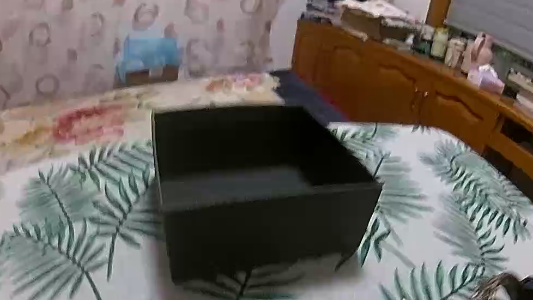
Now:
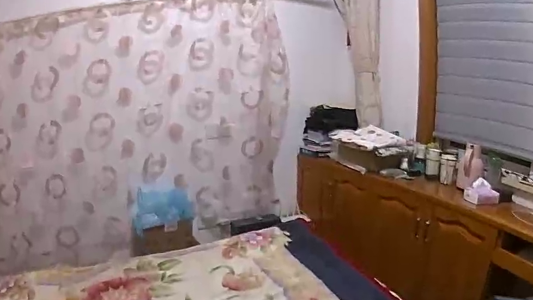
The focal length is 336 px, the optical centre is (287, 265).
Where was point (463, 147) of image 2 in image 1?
[474, 37]
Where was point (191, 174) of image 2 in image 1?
[183, 24]
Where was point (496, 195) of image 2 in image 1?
[501, 84]
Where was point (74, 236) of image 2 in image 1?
[54, 84]
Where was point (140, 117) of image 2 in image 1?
out of view
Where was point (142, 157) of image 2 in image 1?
[134, 6]
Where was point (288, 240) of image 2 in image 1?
[278, 85]
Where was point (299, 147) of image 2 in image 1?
[301, 12]
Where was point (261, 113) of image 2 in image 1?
out of view
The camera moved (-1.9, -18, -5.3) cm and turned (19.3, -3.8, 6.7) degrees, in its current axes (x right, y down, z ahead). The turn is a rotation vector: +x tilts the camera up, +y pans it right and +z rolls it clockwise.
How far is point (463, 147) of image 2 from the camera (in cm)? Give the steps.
Same point in image 1: (474, 37)
Lens distortion: too large to triangulate
Depth ≈ 169.4 cm
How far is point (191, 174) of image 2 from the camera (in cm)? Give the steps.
Same point in image 1: (183, 24)
Lens distortion: too large to triangulate
Depth ≈ 199.8 cm
